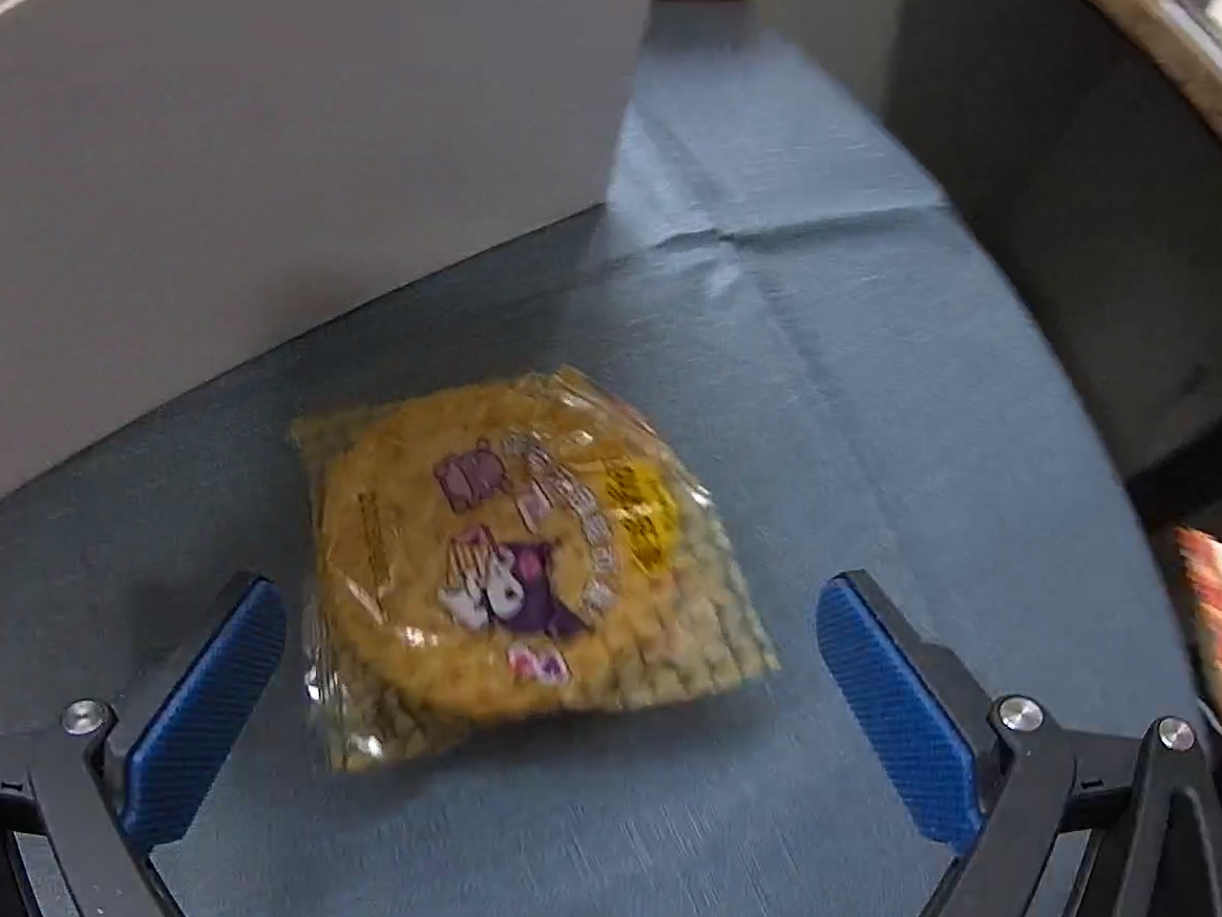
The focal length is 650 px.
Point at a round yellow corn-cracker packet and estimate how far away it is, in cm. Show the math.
Position in the image: (501, 527)
Endpoints: (321, 547), (687, 547)
Span in the image = 687 - 321 = 366 px
Real span ≈ 7.8 cm
Distance from the camera = focal length × real span / span in the image = 650 × 7.8 / 366 = 13.9 cm
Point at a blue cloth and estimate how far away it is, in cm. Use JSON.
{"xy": [775, 282], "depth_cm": 19.8}
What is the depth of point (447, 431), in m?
0.141
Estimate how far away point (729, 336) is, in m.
0.186
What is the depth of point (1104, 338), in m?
0.803
